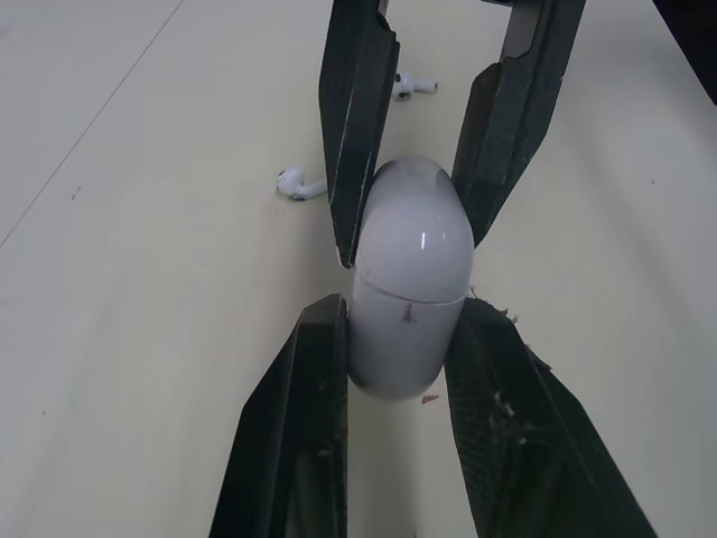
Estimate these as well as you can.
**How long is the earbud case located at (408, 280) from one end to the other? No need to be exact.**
about 5 centimetres

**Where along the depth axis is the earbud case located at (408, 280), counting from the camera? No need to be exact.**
about 7 centimetres

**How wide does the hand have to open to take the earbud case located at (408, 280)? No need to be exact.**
about 2 centimetres

